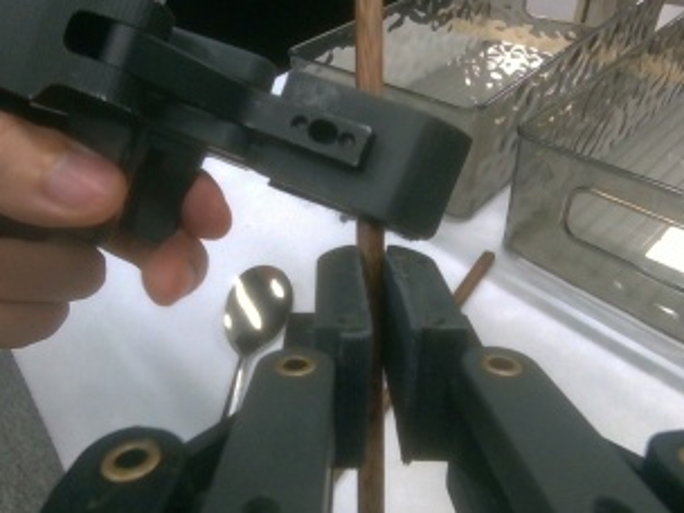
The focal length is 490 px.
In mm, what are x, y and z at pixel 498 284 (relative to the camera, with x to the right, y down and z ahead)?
(85, 15, 267)

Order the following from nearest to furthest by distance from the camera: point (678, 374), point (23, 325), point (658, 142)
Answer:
point (23, 325), point (678, 374), point (658, 142)

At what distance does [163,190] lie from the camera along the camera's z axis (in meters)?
0.14

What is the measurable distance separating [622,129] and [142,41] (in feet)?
1.14

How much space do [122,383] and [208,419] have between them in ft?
0.17

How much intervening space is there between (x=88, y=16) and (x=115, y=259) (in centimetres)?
24.5

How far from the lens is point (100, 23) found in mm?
89

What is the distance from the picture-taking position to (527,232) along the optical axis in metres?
0.26

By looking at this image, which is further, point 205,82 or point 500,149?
point 500,149

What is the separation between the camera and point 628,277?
0.758 ft

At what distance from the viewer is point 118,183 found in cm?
11.1

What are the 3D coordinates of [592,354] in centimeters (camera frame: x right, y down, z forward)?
(11.7, 4.6, 23.2)

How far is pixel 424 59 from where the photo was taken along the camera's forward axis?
1.461 ft

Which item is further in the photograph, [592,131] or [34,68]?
[592,131]

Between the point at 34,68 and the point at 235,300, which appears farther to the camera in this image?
the point at 235,300

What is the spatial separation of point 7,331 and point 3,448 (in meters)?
1.05

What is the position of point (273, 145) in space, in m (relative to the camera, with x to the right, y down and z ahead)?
(-0.015, -0.024, 0.104)

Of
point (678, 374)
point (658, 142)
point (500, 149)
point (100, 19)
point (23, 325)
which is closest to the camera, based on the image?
point (100, 19)

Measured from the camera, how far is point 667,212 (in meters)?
0.20

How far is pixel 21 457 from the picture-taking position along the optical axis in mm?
925

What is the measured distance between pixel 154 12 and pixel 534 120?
203mm

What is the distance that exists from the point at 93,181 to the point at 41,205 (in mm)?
13

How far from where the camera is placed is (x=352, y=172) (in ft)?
0.33
